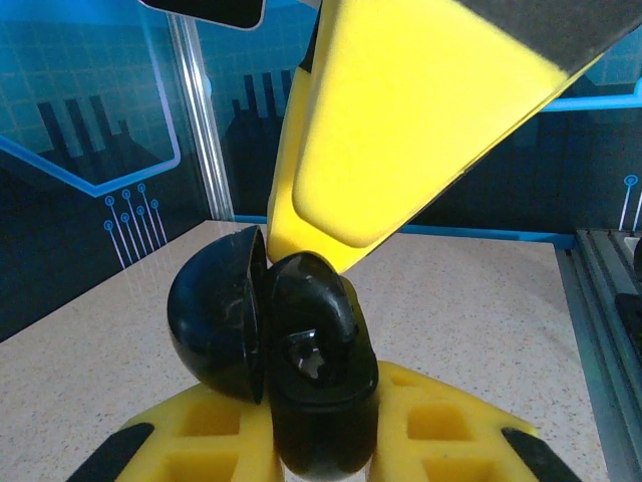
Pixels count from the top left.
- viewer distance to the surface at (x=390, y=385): 7.1 cm
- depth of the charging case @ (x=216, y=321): 5.9 cm
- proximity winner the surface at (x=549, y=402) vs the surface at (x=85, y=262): The surface at (x=549, y=402)
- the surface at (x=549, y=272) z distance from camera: 54.7 cm
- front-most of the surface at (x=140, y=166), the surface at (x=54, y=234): The surface at (x=54, y=234)
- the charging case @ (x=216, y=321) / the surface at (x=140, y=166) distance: 76.6 cm
